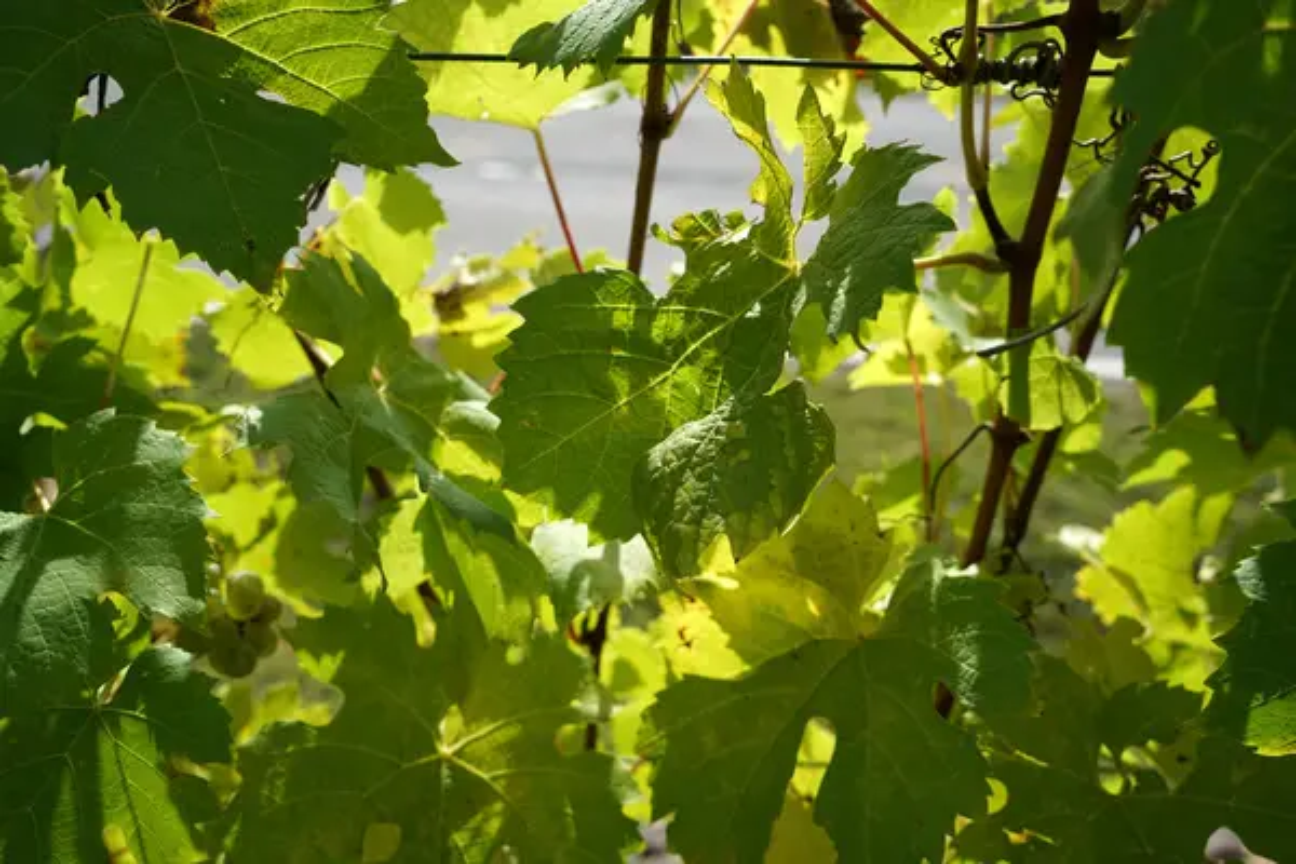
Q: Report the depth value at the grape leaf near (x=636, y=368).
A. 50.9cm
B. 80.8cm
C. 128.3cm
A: B
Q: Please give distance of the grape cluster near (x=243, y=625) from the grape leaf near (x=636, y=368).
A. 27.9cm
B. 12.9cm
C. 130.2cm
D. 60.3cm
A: A
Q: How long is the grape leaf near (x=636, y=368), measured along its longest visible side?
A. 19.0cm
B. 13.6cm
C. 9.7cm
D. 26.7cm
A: B
